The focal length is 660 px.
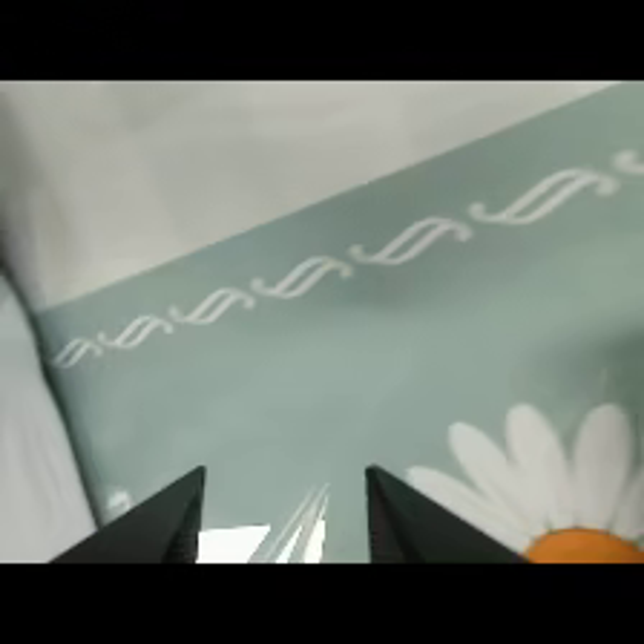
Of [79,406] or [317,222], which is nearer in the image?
[317,222]

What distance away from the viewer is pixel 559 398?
19.6 centimetres

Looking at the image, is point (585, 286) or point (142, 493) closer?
point (585, 286)

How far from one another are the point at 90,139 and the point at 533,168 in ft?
0.471

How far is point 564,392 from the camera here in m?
0.195

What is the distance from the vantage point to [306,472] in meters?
0.247

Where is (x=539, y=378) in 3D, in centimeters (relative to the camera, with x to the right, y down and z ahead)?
(7.7, 0.6, 19.6)

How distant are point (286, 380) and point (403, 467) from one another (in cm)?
5.1

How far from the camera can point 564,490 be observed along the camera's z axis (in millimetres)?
207

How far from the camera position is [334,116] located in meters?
0.189

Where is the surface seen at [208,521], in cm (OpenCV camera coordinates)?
(-3.0, 7.0, 28.0)

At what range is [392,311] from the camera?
8.11 inches

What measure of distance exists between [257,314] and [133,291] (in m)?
0.051

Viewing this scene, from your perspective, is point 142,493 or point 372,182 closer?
point 372,182

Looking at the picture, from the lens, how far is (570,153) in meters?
0.169

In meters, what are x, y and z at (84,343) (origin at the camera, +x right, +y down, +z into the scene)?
(-0.079, -0.006, 0.267)

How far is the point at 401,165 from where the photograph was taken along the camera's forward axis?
0.187 metres

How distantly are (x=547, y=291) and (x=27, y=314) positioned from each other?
20.1 centimetres

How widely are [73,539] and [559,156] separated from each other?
0.891 feet

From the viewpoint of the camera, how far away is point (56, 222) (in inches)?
9.73

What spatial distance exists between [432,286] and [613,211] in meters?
0.051
